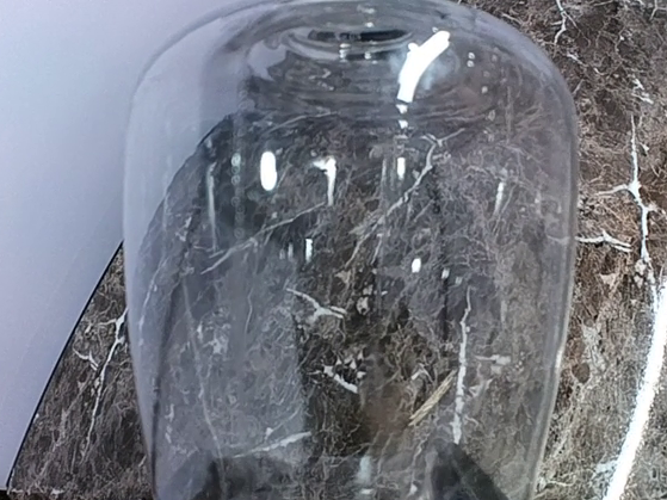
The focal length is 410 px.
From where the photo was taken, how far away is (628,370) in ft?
0.849

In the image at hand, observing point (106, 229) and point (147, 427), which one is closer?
point (147, 427)

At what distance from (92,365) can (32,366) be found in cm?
13.1

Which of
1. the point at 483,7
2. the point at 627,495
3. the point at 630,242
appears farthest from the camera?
the point at 483,7

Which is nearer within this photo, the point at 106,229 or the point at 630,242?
the point at 630,242

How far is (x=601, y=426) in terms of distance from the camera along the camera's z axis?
0.249 metres

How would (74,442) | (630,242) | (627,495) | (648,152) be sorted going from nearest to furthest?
(627,495) → (630,242) → (648,152) → (74,442)

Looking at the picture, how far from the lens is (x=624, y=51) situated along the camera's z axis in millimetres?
394

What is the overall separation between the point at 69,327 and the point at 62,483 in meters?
0.232

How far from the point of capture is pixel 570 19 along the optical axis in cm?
44.9

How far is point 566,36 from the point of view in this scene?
438 millimetres

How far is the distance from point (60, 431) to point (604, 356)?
61.8 cm

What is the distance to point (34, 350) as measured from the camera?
471 mm

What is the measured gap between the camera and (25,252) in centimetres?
43.7

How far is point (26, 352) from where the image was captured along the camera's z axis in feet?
1.515

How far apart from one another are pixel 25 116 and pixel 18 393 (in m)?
0.394

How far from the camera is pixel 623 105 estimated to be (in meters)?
0.363

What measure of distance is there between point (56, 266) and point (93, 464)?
0.273 meters

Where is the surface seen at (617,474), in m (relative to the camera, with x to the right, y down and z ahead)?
(0.216, 0.168, 0.226)

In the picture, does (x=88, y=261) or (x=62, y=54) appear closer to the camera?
(x=62, y=54)

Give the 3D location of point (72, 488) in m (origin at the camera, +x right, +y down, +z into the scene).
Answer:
(-0.321, 0.298, 0.377)

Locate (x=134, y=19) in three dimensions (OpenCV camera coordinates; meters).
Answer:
(-0.283, -0.331, 0.476)

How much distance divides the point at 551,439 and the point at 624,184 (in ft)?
0.808
